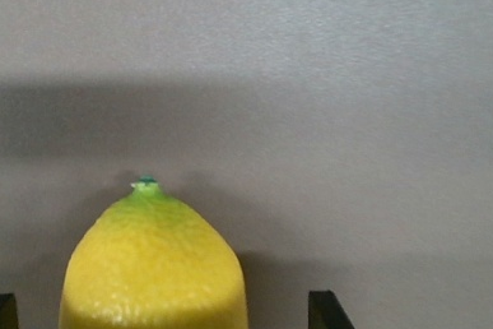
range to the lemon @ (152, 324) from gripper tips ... 4 cm.
